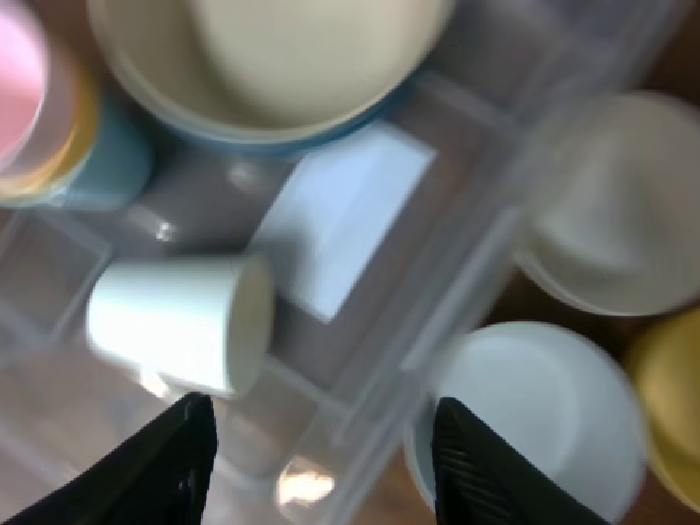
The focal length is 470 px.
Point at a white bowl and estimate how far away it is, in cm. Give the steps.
Position in the image: (635, 242)
Opposite edges: (604, 314), (690, 107)
Size in pixels = √((690 − 604)² + (314 − 107)²) = 224 px
Real size ≈ 14.1 cm
Depth = focal length × real size ÷ size in pixels = 470 × 14.1 ÷ 224 = 29.6 cm
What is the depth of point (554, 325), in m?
0.291
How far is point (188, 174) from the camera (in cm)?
31.3
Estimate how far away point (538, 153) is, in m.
0.299
